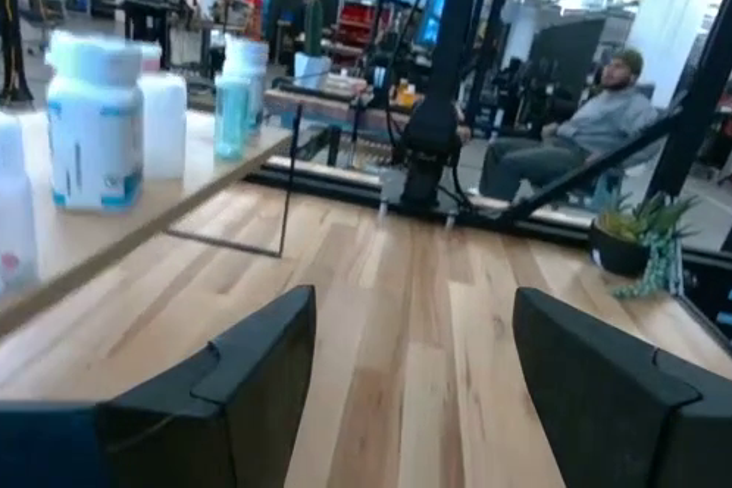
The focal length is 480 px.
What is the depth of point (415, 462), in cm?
31.3
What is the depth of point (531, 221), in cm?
76.9
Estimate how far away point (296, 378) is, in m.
0.087
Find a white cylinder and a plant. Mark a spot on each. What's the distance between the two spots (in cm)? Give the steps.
White cylinder: pixel (94, 96), depth ≈ 21.9 cm
Plant: pixel (313, 46), depth ≈ 197.0 cm
Gap across the image ≈ 70.5 cm
Depth gap = 197.0 - 21.9 = 175.1 cm
Straight-line distance = sqrt(gap across the image^2 + depth gap^2) = sqrt(70.5^2 + 175.1^2) = 188.8 cm
